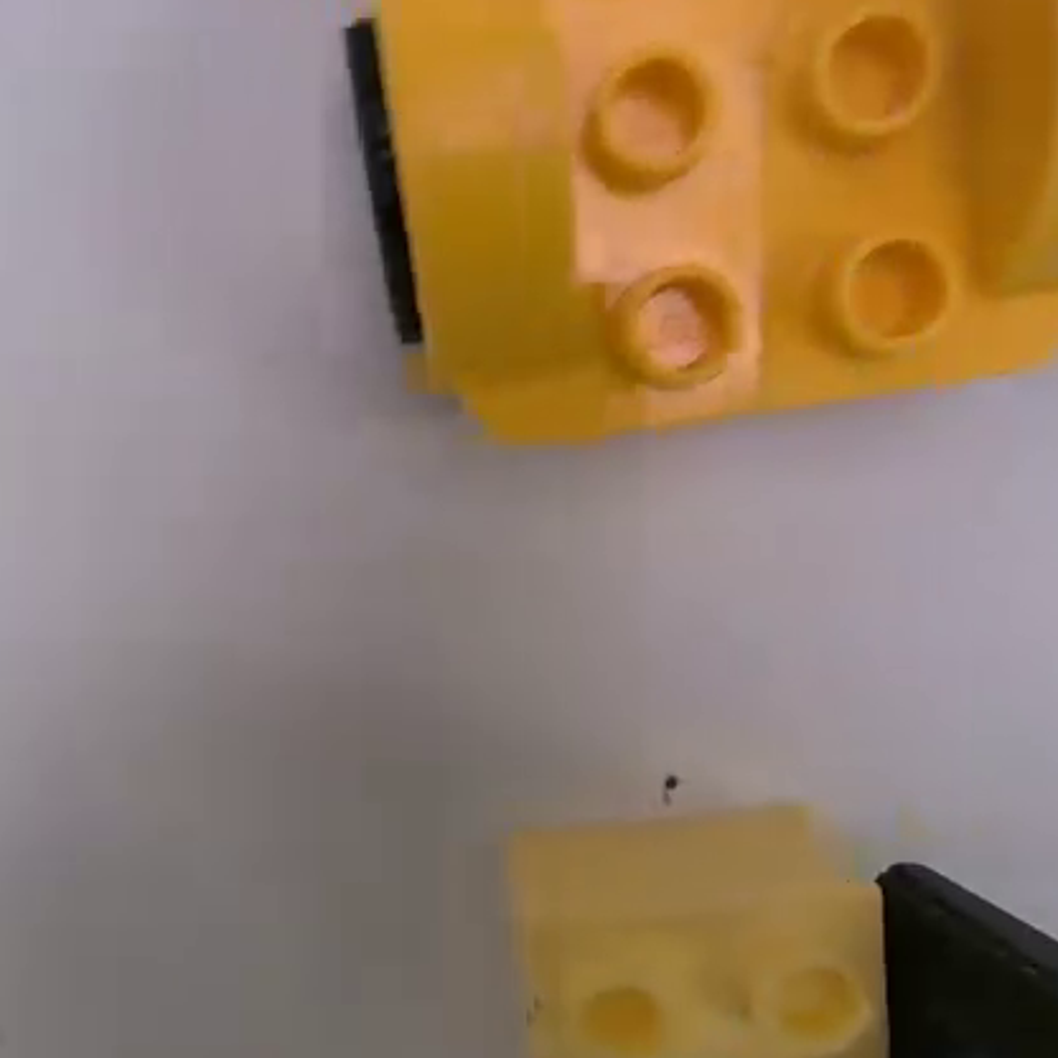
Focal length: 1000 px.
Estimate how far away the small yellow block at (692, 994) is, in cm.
8.4
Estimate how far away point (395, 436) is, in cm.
10.0
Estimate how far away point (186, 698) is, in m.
0.105
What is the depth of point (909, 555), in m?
0.099
